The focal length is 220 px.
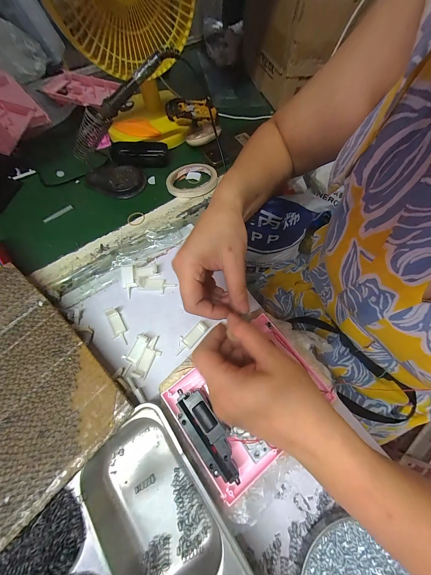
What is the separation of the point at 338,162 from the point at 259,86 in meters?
0.527

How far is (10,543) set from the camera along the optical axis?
0.207 metres

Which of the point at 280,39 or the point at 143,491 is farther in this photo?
the point at 280,39

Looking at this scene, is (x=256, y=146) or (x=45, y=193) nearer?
(x=256, y=146)

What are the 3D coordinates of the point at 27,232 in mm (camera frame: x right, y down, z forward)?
(-337, -98, 405)

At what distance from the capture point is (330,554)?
219 mm

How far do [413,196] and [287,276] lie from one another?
0.282 meters

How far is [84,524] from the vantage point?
21.6 cm

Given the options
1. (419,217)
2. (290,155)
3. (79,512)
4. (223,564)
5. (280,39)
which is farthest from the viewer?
(280,39)

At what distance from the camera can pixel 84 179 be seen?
43.8cm

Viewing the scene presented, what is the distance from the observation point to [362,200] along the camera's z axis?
7.73 inches

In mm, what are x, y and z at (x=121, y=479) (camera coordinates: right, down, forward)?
(-108, 222, 252)

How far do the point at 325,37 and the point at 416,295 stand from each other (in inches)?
22.63

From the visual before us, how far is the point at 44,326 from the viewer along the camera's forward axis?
292 millimetres

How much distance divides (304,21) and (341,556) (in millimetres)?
793

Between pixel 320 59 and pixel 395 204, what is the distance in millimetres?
523

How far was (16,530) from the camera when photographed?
0.209 m

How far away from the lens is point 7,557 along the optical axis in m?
0.204

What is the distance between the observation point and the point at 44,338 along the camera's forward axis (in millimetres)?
285

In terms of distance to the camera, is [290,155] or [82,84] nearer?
[290,155]

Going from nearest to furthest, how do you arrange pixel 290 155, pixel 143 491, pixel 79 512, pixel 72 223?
pixel 79 512 < pixel 143 491 < pixel 290 155 < pixel 72 223

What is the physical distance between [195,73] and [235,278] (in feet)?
2.545

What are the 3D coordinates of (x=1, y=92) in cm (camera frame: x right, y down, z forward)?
(-44.8, -40.9, 47.8)
